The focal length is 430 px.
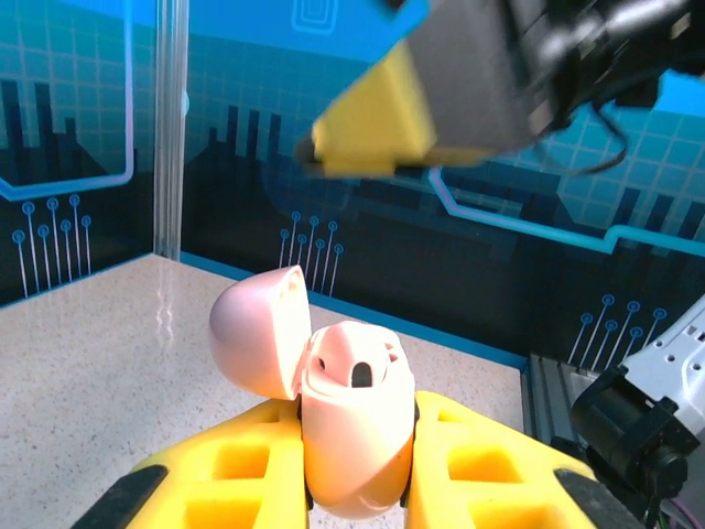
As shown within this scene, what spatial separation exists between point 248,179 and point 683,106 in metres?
0.678

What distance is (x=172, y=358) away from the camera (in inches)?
21.59

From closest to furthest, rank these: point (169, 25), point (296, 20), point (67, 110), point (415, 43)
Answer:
point (415, 43) → point (67, 110) → point (296, 20) → point (169, 25)

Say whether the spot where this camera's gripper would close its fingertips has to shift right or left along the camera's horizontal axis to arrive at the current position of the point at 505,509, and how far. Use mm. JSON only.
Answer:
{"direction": "right", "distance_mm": 19}

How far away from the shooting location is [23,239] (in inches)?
24.25

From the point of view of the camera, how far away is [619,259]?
639 mm

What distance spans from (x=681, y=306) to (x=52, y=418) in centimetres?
82.2

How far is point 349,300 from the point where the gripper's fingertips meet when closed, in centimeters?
71.1

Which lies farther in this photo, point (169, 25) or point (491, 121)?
point (169, 25)

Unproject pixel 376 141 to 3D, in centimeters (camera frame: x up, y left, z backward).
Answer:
(4.2, -0.8, -14.8)

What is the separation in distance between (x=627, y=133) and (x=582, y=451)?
1.397 feet

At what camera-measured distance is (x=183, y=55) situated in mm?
753

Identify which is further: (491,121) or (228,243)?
(228,243)

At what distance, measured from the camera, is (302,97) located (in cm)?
72.2

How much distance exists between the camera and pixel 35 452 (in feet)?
1.274

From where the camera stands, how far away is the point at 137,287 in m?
0.705

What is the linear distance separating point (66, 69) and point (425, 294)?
649 millimetres

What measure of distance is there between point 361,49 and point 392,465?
2.317 feet

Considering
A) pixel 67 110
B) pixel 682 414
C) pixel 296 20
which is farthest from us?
pixel 296 20

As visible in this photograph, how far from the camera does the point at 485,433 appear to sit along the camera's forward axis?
0.241 ft

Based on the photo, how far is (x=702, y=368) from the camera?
34.3 cm

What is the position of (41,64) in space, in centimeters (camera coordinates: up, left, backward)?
(27.0, 42.2, -57.6)

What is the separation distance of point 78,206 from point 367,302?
508mm

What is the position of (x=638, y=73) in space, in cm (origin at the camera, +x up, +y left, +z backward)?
(9.4, -14.2, -21.0)

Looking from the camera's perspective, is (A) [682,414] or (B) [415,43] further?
(A) [682,414]

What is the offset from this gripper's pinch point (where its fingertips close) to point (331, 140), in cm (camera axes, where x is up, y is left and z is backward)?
(7.9, 0.9, -6.3)

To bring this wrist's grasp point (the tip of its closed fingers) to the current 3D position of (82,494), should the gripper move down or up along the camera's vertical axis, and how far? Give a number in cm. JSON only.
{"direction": "down", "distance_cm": 16.0}
